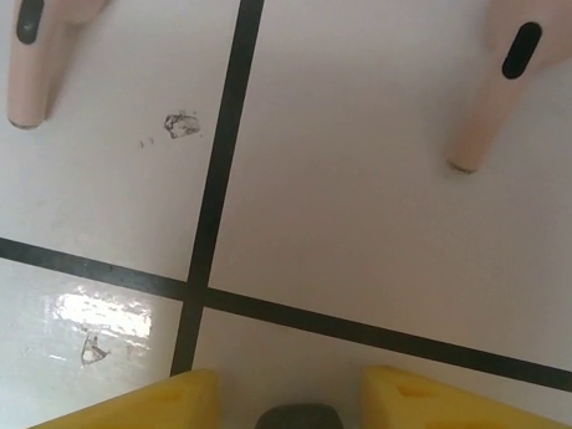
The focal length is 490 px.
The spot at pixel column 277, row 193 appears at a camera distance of 87 millimetres.
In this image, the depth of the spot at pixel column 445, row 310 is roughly 89 millimetres.
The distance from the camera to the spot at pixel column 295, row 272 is 90 millimetres.
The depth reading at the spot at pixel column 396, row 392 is 78 millimetres.
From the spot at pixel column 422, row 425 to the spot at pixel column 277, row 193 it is 43 millimetres.
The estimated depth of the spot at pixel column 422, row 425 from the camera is 68 millimetres.
